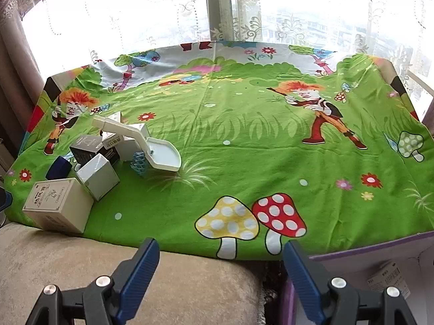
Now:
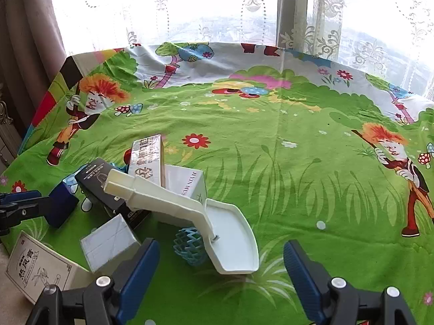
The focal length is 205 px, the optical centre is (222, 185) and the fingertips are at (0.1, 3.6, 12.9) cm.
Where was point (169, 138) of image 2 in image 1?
[129, 119]
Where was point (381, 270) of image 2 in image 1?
[279, 162]
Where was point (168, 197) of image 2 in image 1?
[120, 125]
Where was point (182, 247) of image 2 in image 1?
[134, 162]
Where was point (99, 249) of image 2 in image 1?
[87, 171]
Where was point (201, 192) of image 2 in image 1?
[144, 133]
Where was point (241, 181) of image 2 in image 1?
[174, 130]
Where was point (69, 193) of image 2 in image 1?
[66, 160]
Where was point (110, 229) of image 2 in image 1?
[94, 161]
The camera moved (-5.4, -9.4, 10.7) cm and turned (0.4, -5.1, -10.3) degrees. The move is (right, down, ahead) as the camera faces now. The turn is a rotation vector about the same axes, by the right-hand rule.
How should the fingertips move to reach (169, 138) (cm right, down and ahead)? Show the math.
Same point in image 1: (129, 119)
Lens distortion: too large to triangulate
Depth by eye ~ 28.1 cm
Right of the camera ~ -7.5 cm
Down from the camera ~ -6.8 cm
Offset = (right, down, depth) - fingertips = (-7.5, -6.8, 28.1) - (0.1, 3.6, 12.9) = (-7.6, -10.4, 15.2) cm
Between the fingers? no
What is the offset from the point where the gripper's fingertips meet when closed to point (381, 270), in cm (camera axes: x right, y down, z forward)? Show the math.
Same point in image 1: (279, 162)
Lens distortion: too large to triangulate
Depth by eye ~ 14.2 cm
Right of the camera ~ 15.6 cm
Down from the camera ~ 8.3 cm
Offset = (right, down, depth) - fingertips = (15.6, 8.3, 14.2) - (0.1, 3.6, 12.9) = (15.5, 4.7, 1.3) cm
Between the fingers? no
